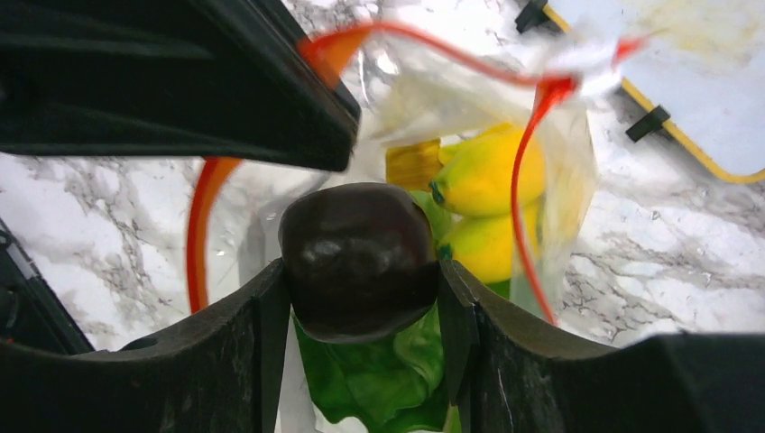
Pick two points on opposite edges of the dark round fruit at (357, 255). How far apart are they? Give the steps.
Physical size: about 5.5 cm
Edge pixels: (343, 185), (375, 338)
Size in pixels = sqrt((375 - 343)^2 + (338 - 185)^2) = 156 px
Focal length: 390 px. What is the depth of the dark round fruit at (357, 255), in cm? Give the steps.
Depth = focal length * physical size / size in pixels = 390 * 5.5 / 156 = 13.8 cm
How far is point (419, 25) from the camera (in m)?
0.406
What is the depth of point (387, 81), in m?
0.394
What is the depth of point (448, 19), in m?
0.403
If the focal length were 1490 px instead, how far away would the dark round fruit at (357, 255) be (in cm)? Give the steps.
Depth = focal length * physical size / size in pixels = 1490 * 5.5 / 156 = 52.5 cm
